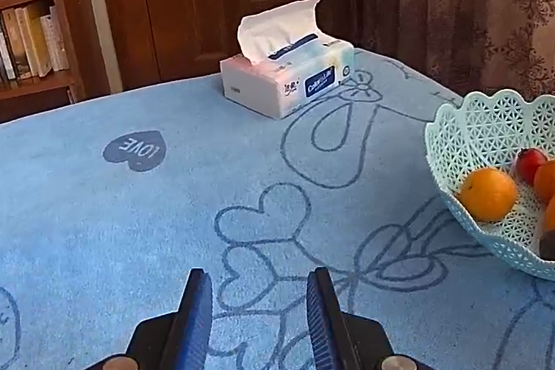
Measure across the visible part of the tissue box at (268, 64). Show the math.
Actual span ≈ 12.9 cm
Edges: (224, 91), (321, 33)
Span in the image = √((321 - 224)² + (91 - 33)²) = 113 px
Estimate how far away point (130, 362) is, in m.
0.075
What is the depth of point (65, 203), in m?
0.369
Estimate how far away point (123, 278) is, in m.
0.295
